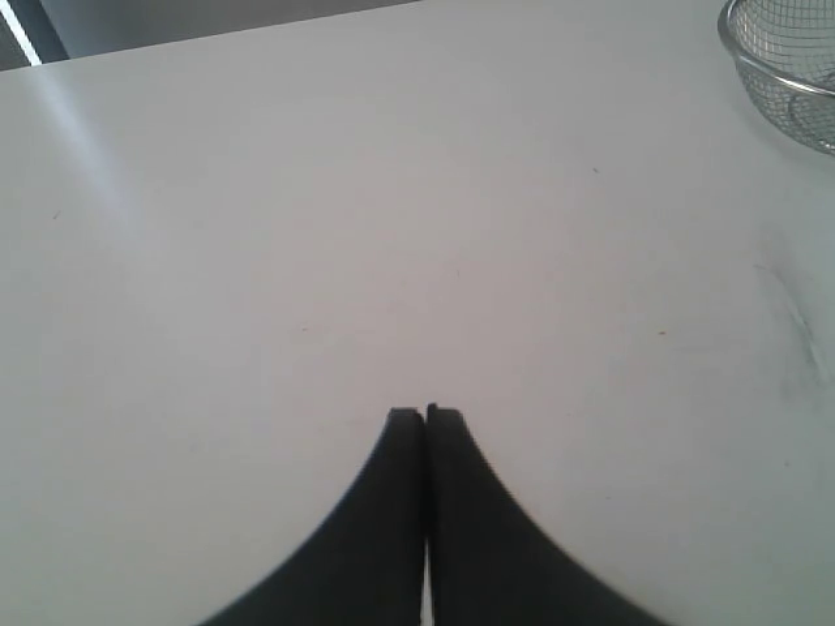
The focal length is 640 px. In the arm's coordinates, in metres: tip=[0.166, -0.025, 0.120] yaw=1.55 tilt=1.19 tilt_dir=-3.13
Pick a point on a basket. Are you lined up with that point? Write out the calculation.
Basket: pixel (778, 42)
Spot straight below the gripper: below the picture
Error right in the picture ~ 0.228 m
Error up in the picture ~ 0.351 m
Picture right, in the arm's axes = (cos(yaw), sin(yaw)) = (cos(1.55), sin(1.55)) = (0.021, 1.000)
Picture up, in the arm's axes = (-sin(yaw), cos(yaw)) = (-1.000, 0.021)
Move = error right * picture right + error up * picture up = 0.228 * (0.021, 1.000) + 0.351 * (-1.000, 0.021) = (-0.346, 0.235) m
Target = tip + move = (0.166, -0.025) + (-0.346, 0.235) = (-0.180, 0.210) m
Distance to move = sqrt((-0.346)**2 + 0.235**2) = 0.418 m
Lined up (within 0.02 m)? 0.418 >= 0.02, so no
